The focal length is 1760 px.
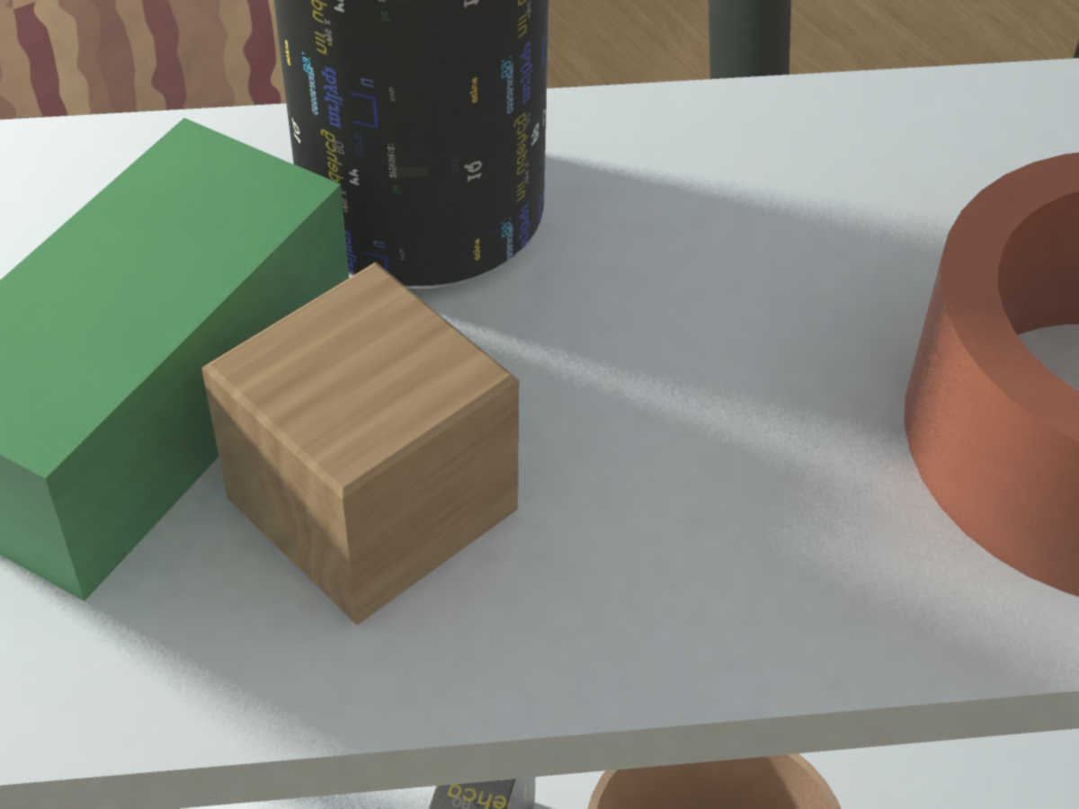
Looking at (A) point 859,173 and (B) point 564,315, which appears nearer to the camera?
(B) point 564,315

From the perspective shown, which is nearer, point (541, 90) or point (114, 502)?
point (114, 502)

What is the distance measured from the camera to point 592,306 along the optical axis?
455 millimetres

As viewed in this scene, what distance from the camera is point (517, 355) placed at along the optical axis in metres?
0.44

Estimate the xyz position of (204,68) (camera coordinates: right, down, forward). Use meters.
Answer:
(-0.318, -0.318, 1.664)

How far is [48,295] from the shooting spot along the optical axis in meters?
0.39

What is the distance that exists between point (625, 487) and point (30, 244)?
176 millimetres

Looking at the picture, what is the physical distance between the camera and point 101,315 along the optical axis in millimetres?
390

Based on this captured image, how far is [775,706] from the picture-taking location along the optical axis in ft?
1.24

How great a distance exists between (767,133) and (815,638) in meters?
0.17

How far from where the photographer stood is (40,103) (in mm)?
1587

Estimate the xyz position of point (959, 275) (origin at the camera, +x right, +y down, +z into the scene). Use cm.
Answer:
(9.5, -2.9, 39.7)

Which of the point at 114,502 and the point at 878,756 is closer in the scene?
the point at 114,502

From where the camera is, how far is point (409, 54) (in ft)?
1.30

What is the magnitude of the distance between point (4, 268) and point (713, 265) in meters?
0.19

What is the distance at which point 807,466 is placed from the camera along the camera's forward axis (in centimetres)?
42.1

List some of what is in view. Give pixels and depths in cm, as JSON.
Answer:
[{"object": "cube", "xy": [366, 439], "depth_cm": 36.2}]

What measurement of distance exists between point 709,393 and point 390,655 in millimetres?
108
